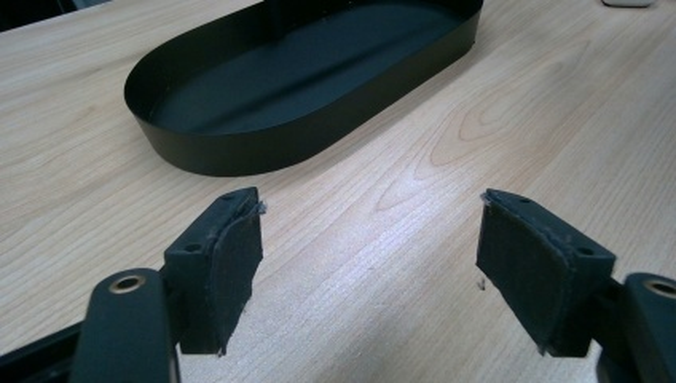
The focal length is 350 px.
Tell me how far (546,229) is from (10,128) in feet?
1.10

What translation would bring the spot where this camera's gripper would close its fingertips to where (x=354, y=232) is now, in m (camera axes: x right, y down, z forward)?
(-0.002, 0.012, 0.056)

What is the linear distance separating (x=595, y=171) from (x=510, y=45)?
14.6 centimetres

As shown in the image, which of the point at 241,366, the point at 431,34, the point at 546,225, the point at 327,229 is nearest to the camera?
the point at 546,225

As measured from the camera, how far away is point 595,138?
0.20 meters

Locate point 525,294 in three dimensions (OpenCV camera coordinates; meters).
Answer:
(0.043, 0.024, 0.079)

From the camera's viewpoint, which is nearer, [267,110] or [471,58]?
[267,110]

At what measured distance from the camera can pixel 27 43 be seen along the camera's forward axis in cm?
34.6

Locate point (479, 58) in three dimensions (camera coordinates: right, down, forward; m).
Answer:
(0.111, -0.105, 0.271)

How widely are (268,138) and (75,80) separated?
0.730 ft

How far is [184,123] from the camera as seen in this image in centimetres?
23.3

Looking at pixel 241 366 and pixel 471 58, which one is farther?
pixel 471 58

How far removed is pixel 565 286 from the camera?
67mm

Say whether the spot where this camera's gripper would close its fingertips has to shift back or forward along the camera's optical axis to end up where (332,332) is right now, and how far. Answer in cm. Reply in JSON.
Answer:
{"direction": "forward", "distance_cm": 2.4}

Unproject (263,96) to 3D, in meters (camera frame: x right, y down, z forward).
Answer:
(-0.054, -0.069, 0.250)

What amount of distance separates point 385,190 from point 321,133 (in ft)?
0.17

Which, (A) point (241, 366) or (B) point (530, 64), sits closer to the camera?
(A) point (241, 366)

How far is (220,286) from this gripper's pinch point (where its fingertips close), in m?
0.05

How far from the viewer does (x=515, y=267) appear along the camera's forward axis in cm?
8.3

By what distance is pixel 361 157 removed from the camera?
0.20 meters

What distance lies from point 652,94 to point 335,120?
0.21 m

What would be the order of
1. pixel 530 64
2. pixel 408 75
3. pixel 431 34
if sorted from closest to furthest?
pixel 408 75, pixel 530 64, pixel 431 34

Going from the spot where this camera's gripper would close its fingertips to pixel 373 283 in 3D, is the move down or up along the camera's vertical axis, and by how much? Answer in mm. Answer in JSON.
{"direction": "down", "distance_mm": 32}

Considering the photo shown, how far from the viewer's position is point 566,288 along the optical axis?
0.07 metres

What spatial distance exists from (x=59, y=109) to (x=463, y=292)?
30.7cm

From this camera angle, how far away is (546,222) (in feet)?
0.25

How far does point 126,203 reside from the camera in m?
0.19
